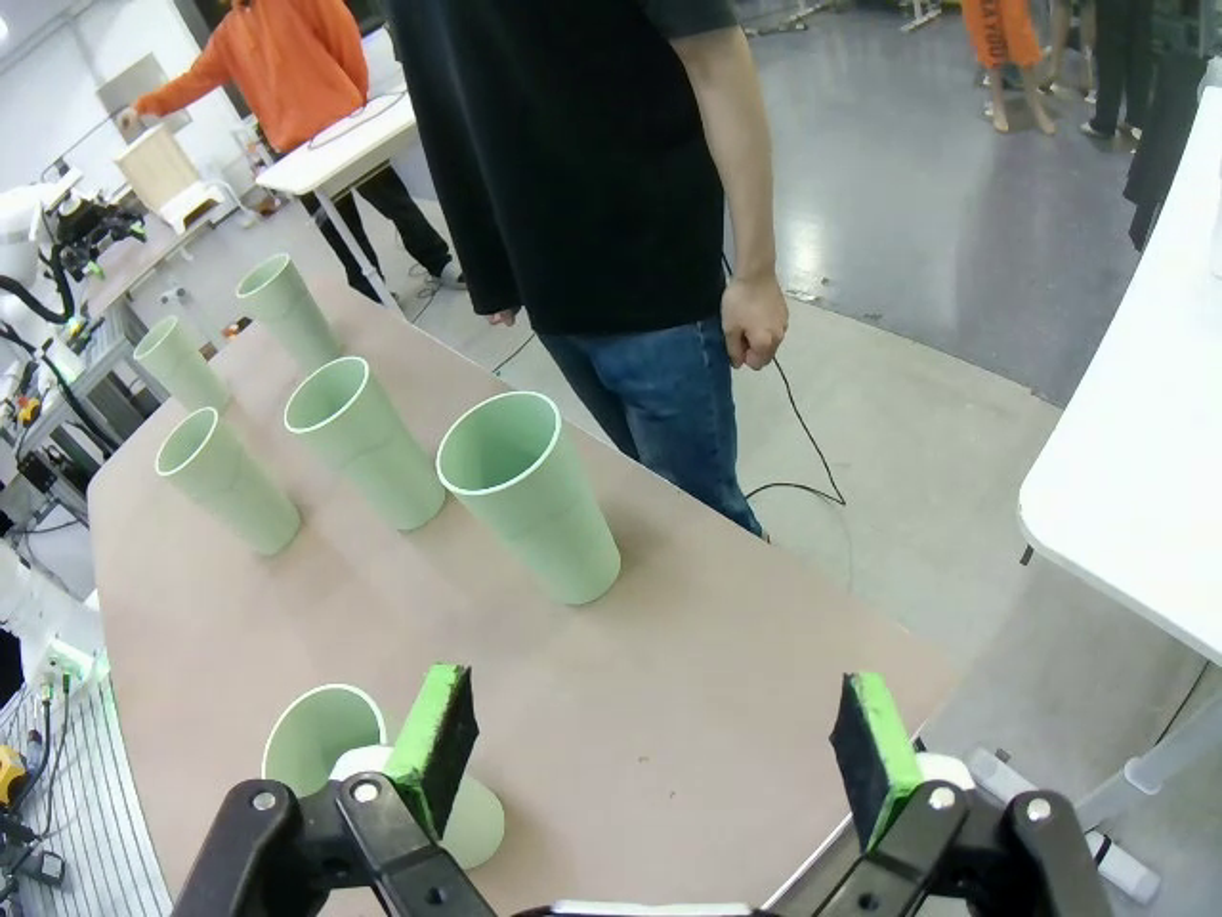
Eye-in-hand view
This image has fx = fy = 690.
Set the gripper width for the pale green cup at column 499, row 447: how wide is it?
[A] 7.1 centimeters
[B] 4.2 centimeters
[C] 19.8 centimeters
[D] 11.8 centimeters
A
